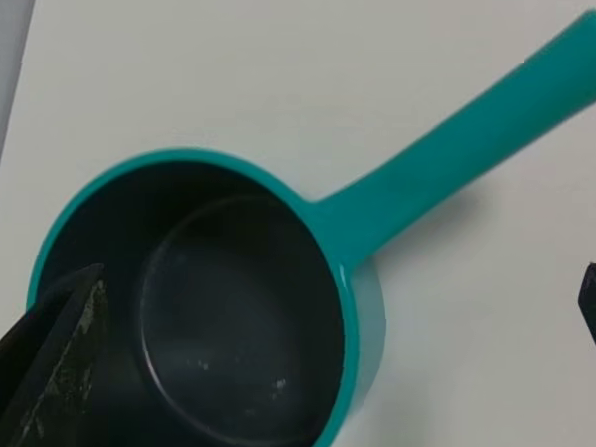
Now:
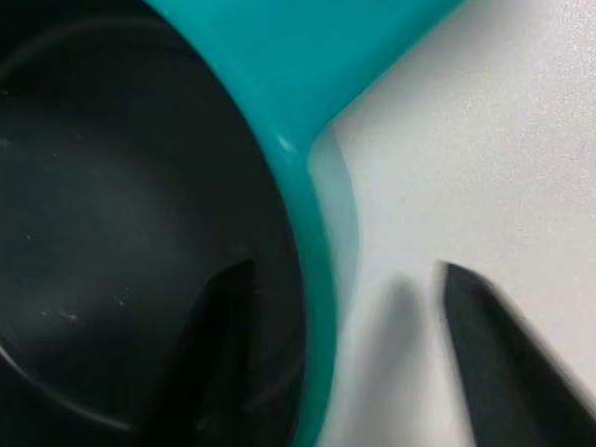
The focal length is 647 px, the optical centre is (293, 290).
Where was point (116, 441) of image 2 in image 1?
out of view
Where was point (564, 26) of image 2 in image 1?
[512, 220]
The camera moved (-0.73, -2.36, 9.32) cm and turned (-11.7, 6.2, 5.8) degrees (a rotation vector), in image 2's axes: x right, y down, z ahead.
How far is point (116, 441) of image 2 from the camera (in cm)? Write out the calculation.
Same point in image 1: out of view, so can't triangulate
Depth ≈ 16.0 cm
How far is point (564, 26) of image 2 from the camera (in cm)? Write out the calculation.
Same point in image 1: (512, 220)
Lens distortion: small
Corrected for the turn = (512, 220) rotated by (11.7, -6.2, -5.8) degrees = (430, 67)
Disparity in x = 430 - 564 = -134 px
Pixels from centre = 430 - 293 = 137 px
Depth = (focal length * move right - pixels from centre * move ahead) / disparity = (647 * (-0.73) - 137 * 9.32) / (-134) = (-472.31 - 1276.84) / (-134) = -1749.15 / (-134) = 13.1 cm
